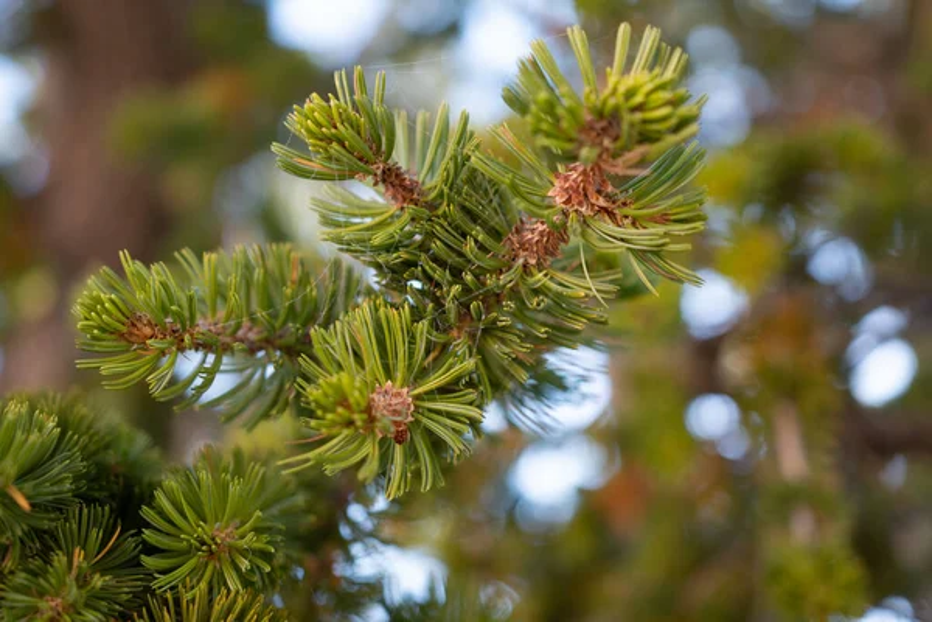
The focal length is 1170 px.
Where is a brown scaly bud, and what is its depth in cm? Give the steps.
Location: (587, 193)
Endpoints: (555, 178), (623, 220)
Apparent size = √((623 - 555)² + (220 - 178)²) = 80 px
True size ≈ 2.8 cm
Depth = focal length × true size / apparent size = 1170 × 2.8 / 80 = 41.0 cm
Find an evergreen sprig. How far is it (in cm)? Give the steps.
Location: (429, 263)
Endpoints: (107, 384), (695, 128)
Apparent size = √((695 - 107)² + (384 - 128)²) = 641 px
True size ≈ 23.7 cm
Depth = focal length × true size / apparent size = 1170 × 23.7 / 641 = 43.3 cm
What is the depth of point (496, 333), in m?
0.446
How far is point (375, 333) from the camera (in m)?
0.425
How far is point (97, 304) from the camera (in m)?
0.425
